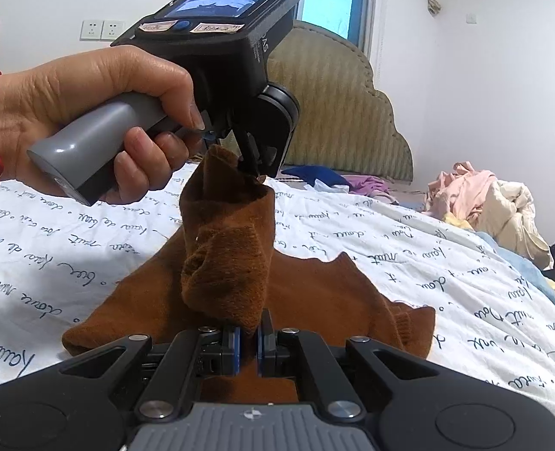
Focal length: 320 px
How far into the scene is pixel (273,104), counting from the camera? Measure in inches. Around 7in.
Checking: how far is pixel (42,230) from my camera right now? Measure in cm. It's roughly 33cm from the lens.
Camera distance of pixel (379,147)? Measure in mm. Maybe 2004mm.
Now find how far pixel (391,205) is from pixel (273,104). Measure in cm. Looks like 61cm.
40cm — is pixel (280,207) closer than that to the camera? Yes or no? No.
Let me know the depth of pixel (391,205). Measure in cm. Looks like 73cm.
